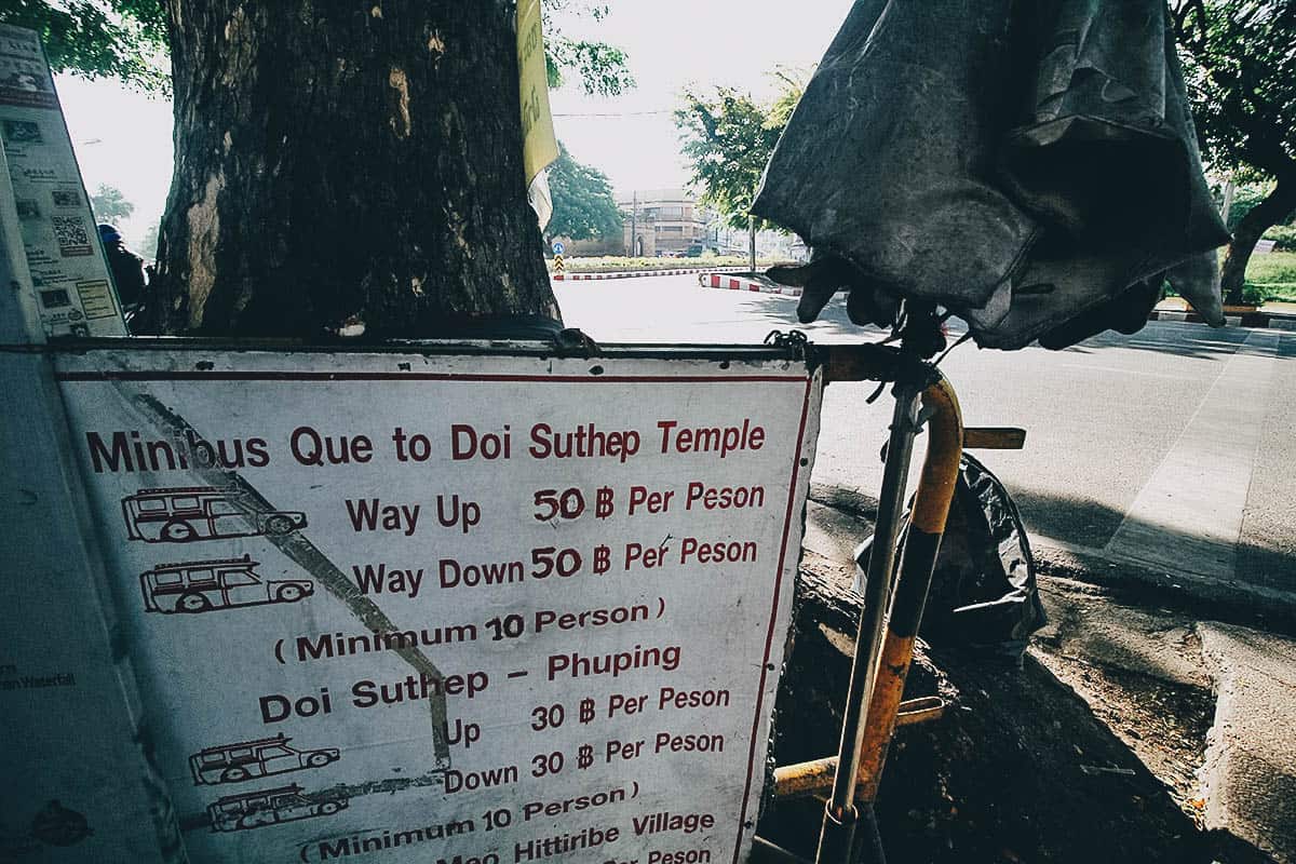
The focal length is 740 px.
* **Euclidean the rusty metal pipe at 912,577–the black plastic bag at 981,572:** 963 mm
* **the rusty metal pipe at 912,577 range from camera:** 1188 mm
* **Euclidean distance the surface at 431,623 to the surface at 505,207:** 772 mm
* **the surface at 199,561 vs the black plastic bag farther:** The black plastic bag
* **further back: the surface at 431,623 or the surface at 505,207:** The surface at 505,207
